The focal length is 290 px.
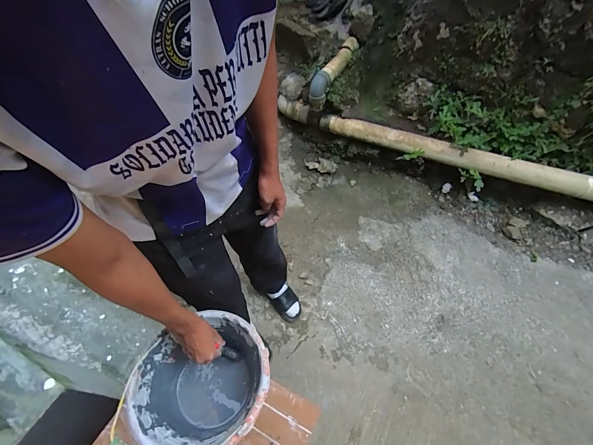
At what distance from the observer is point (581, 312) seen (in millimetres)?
1400

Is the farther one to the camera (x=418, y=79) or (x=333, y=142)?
(x=333, y=142)

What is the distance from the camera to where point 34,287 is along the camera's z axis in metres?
1.35

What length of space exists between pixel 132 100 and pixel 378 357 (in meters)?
1.32

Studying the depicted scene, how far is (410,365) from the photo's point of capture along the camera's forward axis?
124.9 cm

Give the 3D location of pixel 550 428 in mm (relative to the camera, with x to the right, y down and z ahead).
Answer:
(997, 809, 1146)

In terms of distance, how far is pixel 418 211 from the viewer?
1.68 m

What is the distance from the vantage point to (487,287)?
4.742 ft

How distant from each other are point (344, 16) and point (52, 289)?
2128mm

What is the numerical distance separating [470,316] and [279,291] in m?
0.90

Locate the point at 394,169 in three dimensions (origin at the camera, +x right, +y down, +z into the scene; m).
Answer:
(0.592, -0.321, 1.761)

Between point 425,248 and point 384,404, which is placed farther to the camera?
point 425,248

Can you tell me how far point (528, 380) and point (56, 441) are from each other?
1.65m

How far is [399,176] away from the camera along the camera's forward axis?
5.843ft

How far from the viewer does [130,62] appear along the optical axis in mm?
223

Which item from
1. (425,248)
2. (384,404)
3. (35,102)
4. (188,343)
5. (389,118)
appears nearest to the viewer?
(35,102)

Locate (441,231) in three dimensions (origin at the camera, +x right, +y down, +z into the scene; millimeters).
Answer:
(807, 49, 1622)

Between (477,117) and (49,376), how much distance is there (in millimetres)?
1947

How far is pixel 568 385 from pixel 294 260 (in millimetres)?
1297

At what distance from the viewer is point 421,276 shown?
1.47 metres

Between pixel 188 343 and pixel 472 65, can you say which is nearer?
pixel 188 343

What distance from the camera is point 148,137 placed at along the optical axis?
0.962 feet

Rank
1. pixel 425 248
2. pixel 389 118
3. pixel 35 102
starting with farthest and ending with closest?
pixel 389 118 → pixel 425 248 → pixel 35 102
